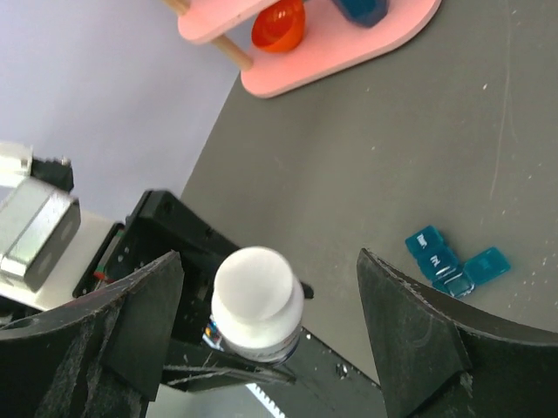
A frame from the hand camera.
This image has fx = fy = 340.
Q: camera to the surface at (401, 41) distance pls
A: 513mm.
Q: How far apart are the surface at (231, 37) and the surface at (401, 41) in real space, point to point?
A: 390mm.
Q: Tell me how far into the scene the surface at (10, 219) sits, measured from the camera.
A: 141mm.
Q: The surface at (231, 37) or the surface at (323, 210): which one is farther away from the camera?
A: The surface at (231, 37).
Q: Distance of the surface at (472, 170) from the lens?
A: 422mm.
Q: I need to know which of the surface at (221, 170) and the surface at (424, 56) is farther from the camera.
A: The surface at (221, 170).
Q: how far apart the surface at (221, 170) and the surface at (424, 56)
A: 428mm.
Q: What's the straight distance from the surface at (323, 210) over to the surface at (10, 219)?
A: 438mm.
